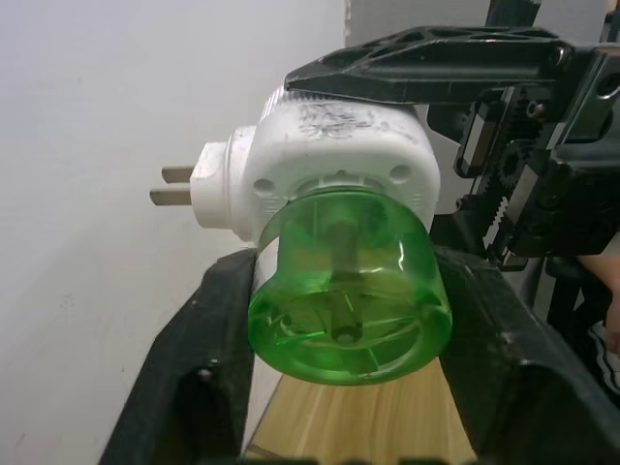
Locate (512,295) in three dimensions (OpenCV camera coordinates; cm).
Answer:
(3.7, 1.2, 6.9)

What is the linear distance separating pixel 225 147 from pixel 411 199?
0.165 feet

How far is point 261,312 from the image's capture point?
0.235 ft

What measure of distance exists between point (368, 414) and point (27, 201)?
39.6 cm

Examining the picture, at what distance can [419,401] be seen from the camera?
1.475 ft

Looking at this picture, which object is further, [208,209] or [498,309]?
[208,209]

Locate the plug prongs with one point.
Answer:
(173, 197)

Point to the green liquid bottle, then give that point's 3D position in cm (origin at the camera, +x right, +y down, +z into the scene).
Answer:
(346, 291), at (0.7, 1.1, 6.9)

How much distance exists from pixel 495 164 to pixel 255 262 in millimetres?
77

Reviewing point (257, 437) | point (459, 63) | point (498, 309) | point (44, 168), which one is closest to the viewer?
point (498, 309)

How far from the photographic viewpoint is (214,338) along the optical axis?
6.3 centimetres

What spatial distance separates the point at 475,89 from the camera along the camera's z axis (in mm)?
91

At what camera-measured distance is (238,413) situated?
0.222 feet

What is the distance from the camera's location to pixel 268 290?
0.233ft

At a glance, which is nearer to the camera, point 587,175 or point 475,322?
point 475,322

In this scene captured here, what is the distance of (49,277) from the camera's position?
0.571ft

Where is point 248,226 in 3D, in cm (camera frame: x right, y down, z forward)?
(-1.5, -0.1, 9.7)

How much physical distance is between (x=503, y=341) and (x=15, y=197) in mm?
184

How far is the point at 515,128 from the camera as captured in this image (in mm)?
102
